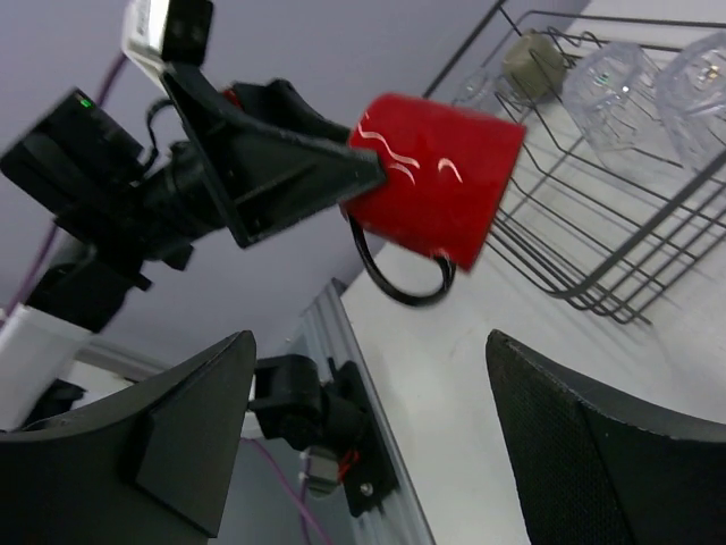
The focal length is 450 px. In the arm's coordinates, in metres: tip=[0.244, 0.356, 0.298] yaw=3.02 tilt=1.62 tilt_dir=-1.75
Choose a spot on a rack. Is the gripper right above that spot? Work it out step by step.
Rack: pixel (604, 239)
Where the gripper would land: (684, 513)
Error right in the image ≈ 0.039 m (measured parallel to the ground, though from here the point appears left of the landing spot)
Error up in the image ≈ 0.232 m
Image right, in the arm's axes = (cos(yaw), sin(yaw)) = (cos(3.02), sin(3.02)) = (-0.993, 0.121)
Image up, in the arm's axes = (-sin(yaw), cos(yaw)) = (-0.121, -0.993)
Move = error right × image right + error up × image up = 0.039 × (-0.993, 0.121) + 0.232 × (-0.121, -0.993) = (-0.067, -0.226) m
New position = tip + move = (0.244, 0.356) + (-0.067, -0.226) = (0.177, 0.130) m
Length of the move = √((-0.067)² + (-0.226)²) = 0.236 m
Lined up (within 0.02 m)? 0.236 ≥ 0.02, so no
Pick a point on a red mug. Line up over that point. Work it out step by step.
Red mug: pixel (447, 156)
Where the gripper would land: (684, 513)
Error right in the image ≈ 0.029 m (measured parallel to the ground, though from here the point appears left of the landing spot)
Error up in the image ≈ 0.107 m
Image right, in the arm's axes = (cos(yaw), sin(yaw)) = (cos(3.02), sin(3.02)) = (-0.993, 0.121)
Image up, in the arm's axes = (-sin(yaw), cos(yaw)) = (-0.121, -0.993)
Move = error right × image right + error up × image up = 0.029 × (-0.993, 0.121) + 0.107 × (-0.121, -0.993) = (-0.042, -0.103) m
New position = tip + move = (0.244, 0.356) + (-0.042, -0.103) = (0.202, 0.253) m
Length of the move = √((-0.042)² + (-0.103)²) = 0.111 m
Lined up before moving (within 0.02 m)? 0.111 ≥ 0.02, so no
